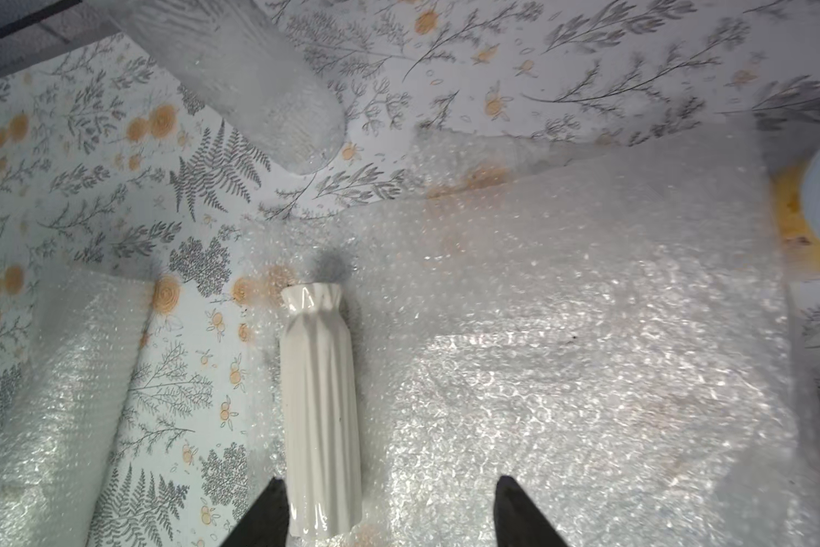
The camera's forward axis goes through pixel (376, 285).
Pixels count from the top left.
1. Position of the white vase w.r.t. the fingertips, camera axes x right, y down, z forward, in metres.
(-0.054, 0.020, 0.194)
